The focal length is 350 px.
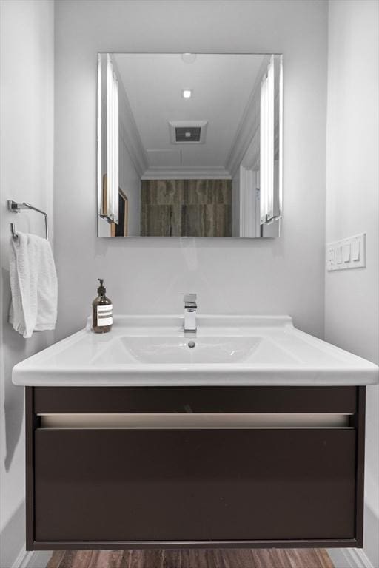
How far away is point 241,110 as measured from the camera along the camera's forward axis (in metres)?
1.45

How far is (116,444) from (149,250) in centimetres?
84

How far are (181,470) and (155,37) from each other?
1580mm

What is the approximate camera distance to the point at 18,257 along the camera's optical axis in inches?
41.4

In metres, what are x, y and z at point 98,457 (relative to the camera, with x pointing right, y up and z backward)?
(-0.21, -0.39, -0.79)

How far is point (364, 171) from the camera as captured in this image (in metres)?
1.16

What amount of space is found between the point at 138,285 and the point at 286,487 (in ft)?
3.00

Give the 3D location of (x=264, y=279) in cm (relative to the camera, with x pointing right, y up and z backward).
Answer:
(31, 2, -147)

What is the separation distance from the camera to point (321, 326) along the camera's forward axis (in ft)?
4.82

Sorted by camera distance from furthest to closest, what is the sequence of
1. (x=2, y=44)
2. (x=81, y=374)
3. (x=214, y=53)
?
(x=214, y=53) > (x=2, y=44) > (x=81, y=374)

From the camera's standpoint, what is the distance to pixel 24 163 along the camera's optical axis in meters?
1.20

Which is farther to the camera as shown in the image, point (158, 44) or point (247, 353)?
point (158, 44)

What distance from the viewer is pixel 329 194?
4.71 feet

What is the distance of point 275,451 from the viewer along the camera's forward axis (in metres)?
0.80

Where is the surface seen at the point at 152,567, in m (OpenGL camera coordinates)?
(-0.13, -1.02, -1.26)

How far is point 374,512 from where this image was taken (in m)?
1.08

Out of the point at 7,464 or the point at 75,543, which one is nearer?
the point at 75,543

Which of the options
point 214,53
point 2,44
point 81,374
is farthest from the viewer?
point 214,53

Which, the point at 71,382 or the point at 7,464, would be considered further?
the point at 7,464

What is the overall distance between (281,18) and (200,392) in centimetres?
153

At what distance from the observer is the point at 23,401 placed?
120cm

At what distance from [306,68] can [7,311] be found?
1476 millimetres

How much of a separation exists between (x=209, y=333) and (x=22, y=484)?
0.83m
